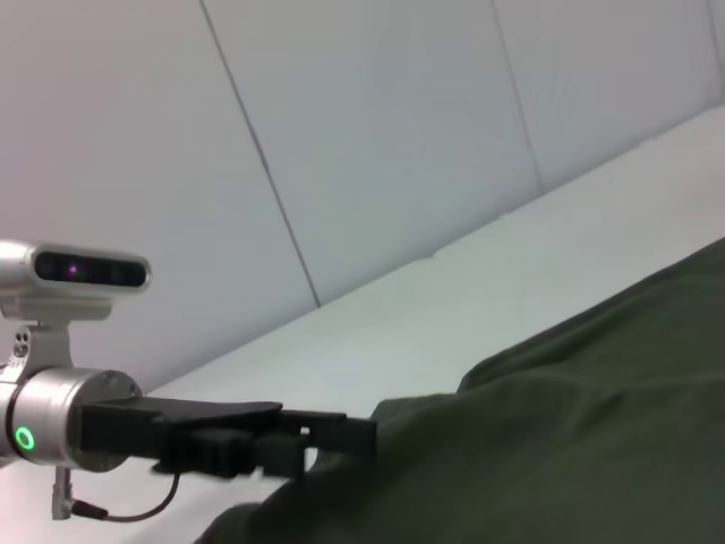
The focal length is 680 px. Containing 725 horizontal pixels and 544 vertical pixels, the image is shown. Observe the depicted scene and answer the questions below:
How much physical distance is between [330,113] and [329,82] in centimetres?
3.9

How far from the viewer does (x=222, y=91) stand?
816mm

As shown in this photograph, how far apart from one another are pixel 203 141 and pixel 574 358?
51.2cm

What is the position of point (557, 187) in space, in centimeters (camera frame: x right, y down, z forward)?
(28.7, -13.2, 104.6)

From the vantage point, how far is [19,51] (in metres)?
0.724

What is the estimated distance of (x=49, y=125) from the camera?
0.746m

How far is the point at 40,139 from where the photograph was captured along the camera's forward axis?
0.744 metres

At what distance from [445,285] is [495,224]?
209 mm

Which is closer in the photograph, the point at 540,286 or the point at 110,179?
the point at 540,286

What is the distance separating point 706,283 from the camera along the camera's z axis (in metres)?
0.552

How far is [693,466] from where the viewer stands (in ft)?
1.177

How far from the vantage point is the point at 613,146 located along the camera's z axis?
107.4cm

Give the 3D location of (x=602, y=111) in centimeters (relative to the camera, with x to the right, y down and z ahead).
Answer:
(35.5, -24.9, 105.4)

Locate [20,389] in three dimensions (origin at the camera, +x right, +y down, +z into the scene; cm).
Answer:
(-19.6, 6.5, 39.0)

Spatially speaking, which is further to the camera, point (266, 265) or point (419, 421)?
point (266, 265)

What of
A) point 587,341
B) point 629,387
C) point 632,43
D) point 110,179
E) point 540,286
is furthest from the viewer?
point 632,43

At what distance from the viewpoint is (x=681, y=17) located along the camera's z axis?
1.075 meters

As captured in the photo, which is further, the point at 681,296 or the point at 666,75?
the point at 666,75

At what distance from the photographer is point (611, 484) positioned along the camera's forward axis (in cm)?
37.0

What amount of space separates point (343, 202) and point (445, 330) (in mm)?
299

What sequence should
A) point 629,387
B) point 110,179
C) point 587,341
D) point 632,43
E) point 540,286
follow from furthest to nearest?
point 632,43, point 110,179, point 540,286, point 587,341, point 629,387

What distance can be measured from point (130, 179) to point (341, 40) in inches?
12.29

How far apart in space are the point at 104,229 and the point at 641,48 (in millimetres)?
822
